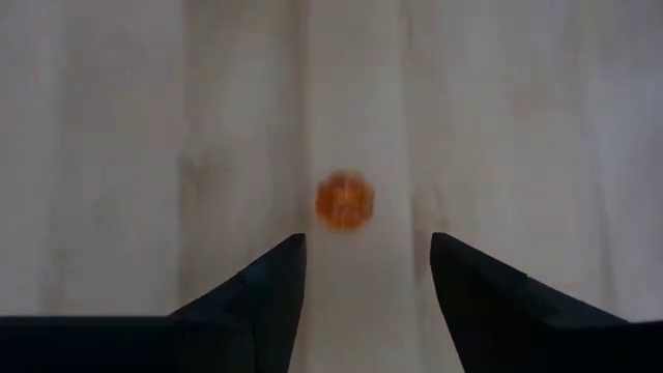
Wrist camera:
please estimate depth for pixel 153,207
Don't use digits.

thirteen centimetres

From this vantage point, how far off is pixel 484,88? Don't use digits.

fifteen centimetres

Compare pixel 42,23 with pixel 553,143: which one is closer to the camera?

pixel 42,23

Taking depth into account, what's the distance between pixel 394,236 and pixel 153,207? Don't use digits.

nine centimetres

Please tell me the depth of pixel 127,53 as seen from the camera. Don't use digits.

thirteen centimetres

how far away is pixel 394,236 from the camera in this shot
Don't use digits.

fourteen centimetres

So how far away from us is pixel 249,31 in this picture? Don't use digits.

fourteen centimetres

